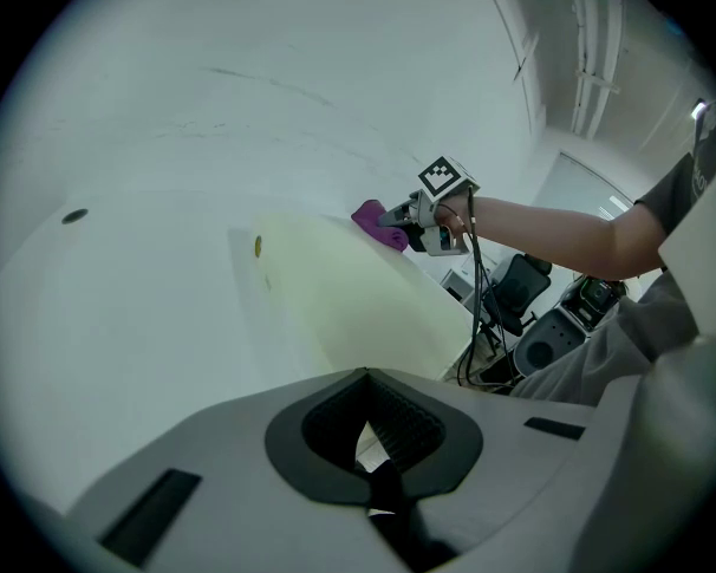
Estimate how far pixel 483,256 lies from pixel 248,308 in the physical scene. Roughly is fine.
I get 107 inches.

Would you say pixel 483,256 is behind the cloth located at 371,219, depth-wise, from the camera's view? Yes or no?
yes

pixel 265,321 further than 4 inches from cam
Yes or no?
yes

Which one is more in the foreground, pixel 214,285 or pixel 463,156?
Pixel 214,285.

